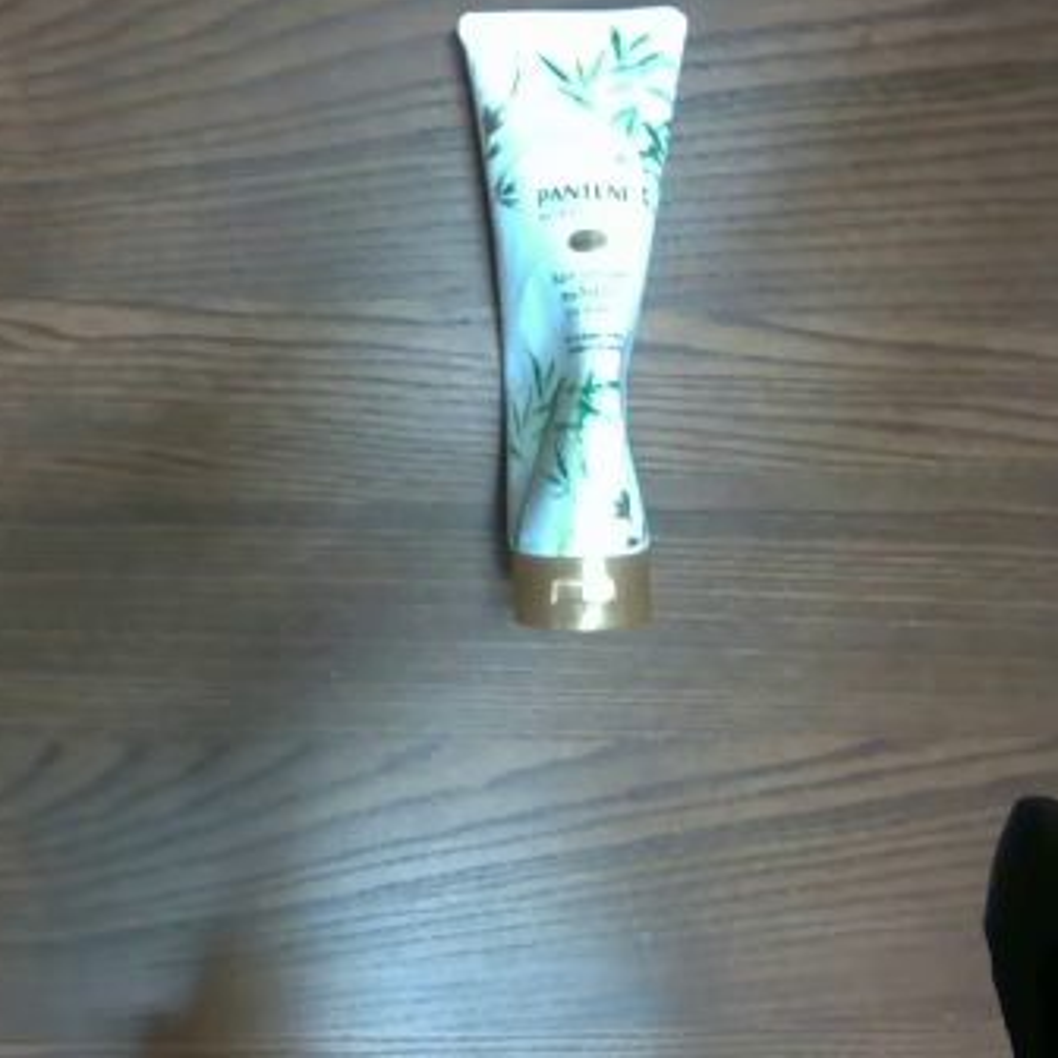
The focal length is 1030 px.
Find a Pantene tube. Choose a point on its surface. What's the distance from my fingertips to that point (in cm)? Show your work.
Where the fingertips would meet: pixel (422, 856), depth: about 9.5 cm
Pantene tube: pixel (574, 67), depth: about 34.4 cm
Ahead = object depth - fingertip depth = 34.4 - 9.5 = 24.9 cm
Right of the fingertips: about 4.9 cm
Down from the fingertips: about -17.8 cm
Straight-line distance = sqrt(ahead^2 + right^2 + down^2) = sqrt(24.9^2 + 4.9^2 + (-17.8)^2) = 31.0 cm
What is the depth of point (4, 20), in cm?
35.2
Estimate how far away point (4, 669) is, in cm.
37.7
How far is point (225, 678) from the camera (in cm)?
38.3
